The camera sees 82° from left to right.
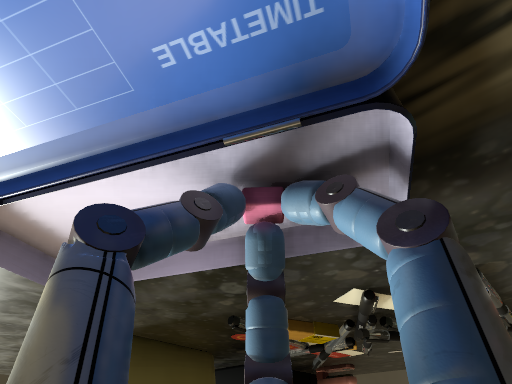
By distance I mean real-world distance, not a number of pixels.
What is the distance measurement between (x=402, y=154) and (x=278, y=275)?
69mm

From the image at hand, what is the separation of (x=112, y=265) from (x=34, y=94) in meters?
0.065

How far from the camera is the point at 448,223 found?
0.070 m

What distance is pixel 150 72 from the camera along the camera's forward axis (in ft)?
0.284

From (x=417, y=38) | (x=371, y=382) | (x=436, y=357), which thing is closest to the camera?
(x=436, y=357)

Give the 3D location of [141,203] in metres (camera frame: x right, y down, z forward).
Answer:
(-0.057, 0.006, 0.147)

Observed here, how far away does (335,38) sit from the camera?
0.259ft

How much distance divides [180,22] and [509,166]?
144 millimetres

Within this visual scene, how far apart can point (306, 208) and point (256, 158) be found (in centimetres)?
3.0

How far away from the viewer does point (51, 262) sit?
18.9 centimetres

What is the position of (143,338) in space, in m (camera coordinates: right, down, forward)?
(-0.135, 0.176, 0.354)

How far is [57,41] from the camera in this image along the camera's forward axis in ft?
0.266

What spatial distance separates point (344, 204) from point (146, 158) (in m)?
0.067

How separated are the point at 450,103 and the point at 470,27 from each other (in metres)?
0.026

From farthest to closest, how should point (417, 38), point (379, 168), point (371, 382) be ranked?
point (371, 382)
point (379, 168)
point (417, 38)

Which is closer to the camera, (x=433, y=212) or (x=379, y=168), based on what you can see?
(x=433, y=212)

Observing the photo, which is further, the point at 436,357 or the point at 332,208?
the point at 332,208

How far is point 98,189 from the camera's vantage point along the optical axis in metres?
0.139

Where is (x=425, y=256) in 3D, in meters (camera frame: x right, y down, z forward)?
(0.038, 0.014, 0.065)

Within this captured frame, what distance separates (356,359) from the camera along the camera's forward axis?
48.0 cm

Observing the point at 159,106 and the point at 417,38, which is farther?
the point at 159,106

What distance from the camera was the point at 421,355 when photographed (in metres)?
0.053

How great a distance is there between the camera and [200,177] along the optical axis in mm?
132
